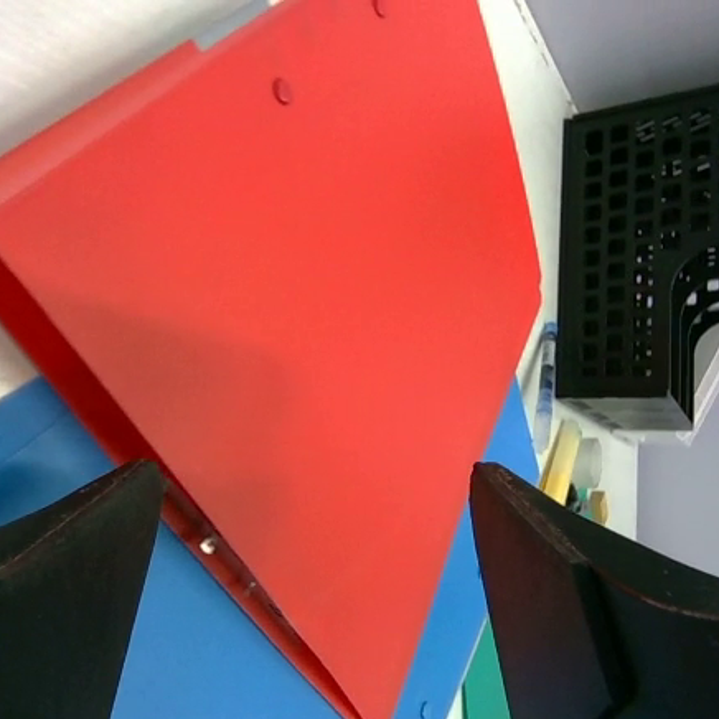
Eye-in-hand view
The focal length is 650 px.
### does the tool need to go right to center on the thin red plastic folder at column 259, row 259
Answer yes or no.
no

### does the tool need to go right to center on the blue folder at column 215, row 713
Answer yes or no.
no

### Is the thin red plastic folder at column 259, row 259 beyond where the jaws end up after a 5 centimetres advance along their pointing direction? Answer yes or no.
yes

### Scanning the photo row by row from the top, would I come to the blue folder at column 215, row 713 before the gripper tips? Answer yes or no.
no

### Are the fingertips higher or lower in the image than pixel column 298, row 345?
lower

